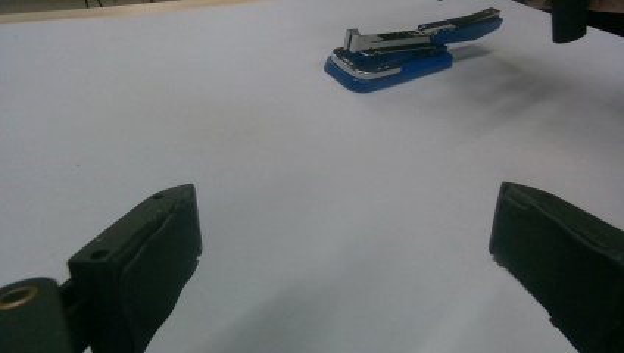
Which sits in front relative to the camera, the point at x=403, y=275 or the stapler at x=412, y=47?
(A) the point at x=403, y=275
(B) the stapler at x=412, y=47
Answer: A
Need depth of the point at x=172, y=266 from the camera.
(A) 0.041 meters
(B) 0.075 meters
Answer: B
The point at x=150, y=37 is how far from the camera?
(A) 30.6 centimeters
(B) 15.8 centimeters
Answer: A
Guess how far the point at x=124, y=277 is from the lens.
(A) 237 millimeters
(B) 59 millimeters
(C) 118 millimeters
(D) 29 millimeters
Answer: B
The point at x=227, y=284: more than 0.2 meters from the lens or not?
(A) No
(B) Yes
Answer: A
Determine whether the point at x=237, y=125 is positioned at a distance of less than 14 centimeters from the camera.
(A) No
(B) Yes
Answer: A
